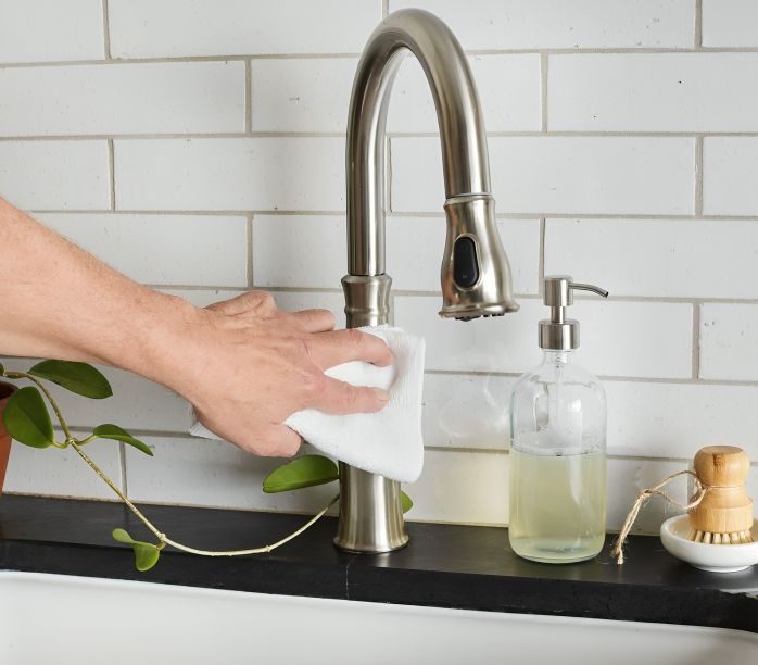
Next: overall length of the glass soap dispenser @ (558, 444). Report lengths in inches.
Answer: 8.9 inches.
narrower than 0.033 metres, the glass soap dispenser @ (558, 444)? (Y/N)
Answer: N.
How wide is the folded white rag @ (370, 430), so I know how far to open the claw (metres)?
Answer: 0.120 metres.
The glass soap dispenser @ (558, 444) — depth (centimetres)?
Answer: 97.3 centimetres.
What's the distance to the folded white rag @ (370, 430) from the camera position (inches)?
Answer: 37.2 inches.
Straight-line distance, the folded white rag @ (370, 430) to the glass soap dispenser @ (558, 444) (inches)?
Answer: 6.0 inches.
